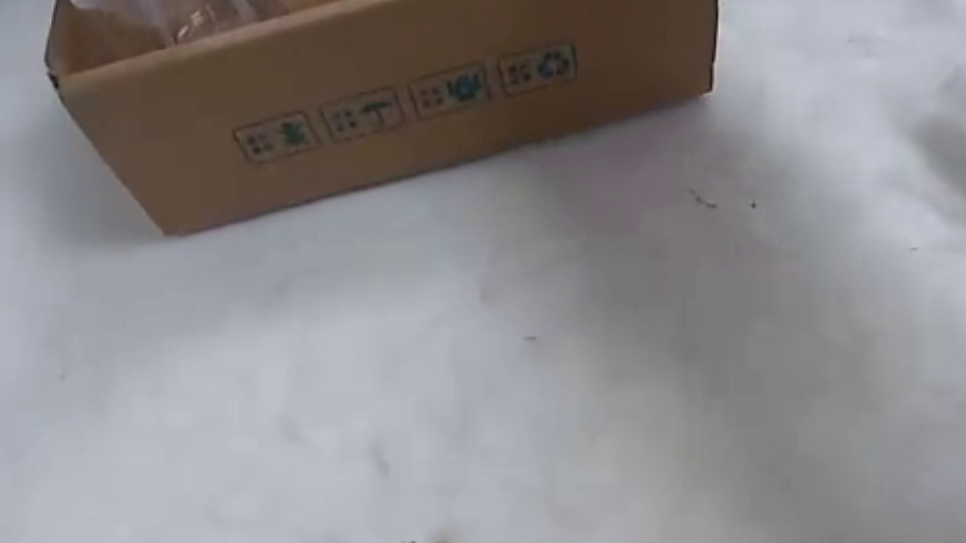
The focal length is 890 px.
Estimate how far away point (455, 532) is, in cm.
21.0
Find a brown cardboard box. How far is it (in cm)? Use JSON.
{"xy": [403, 90], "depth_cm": 25.3}
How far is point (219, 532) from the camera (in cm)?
22.6
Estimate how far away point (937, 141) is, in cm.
23.1
